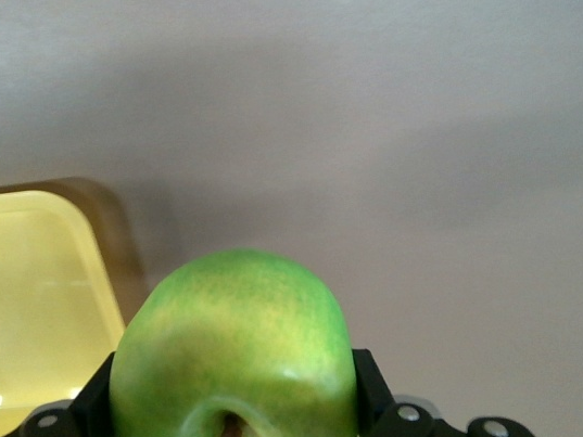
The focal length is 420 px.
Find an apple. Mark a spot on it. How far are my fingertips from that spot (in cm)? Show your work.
Where the fingertips would meet: pixel (240, 362), depth ≈ 16.4 cm
Apple: pixel (233, 371), depth ≈ 10.8 cm
Ahead = object depth − fingertip depth = 10.8 − 16.4 = -5.6 cm
Right of the fingertips ≈ 0.2 cm
Down from the fingertips ≈ -1.8 cm
Straight-line distance = √(ahead² + right² + down²) = √((-5.6)² + 0.2² + (-1.8)²) = 5.9 cm
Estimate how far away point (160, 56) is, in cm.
28.7
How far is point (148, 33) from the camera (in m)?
0.281
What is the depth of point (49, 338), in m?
0.387
